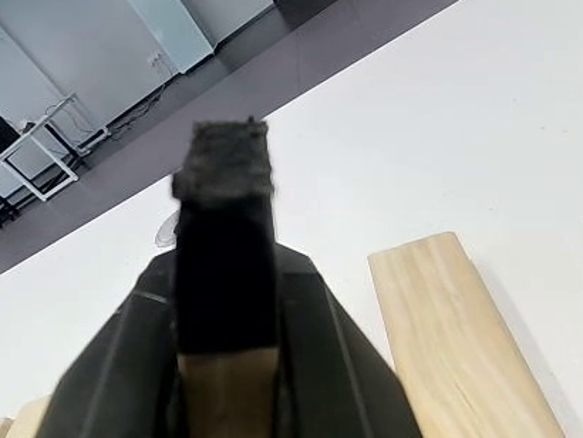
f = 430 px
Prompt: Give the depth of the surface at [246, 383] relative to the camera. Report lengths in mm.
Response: Approx. 65 mm

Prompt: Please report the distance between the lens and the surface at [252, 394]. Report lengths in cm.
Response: Approx. 6.5 cm

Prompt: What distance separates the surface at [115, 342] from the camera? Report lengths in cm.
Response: Approx. 6.2 cm

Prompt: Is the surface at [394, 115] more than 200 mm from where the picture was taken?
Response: Yep

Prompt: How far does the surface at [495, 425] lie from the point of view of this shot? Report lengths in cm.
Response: Approx. 12.4 cm

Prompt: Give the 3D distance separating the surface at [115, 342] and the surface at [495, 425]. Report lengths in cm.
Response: Approx. 10.9 cm

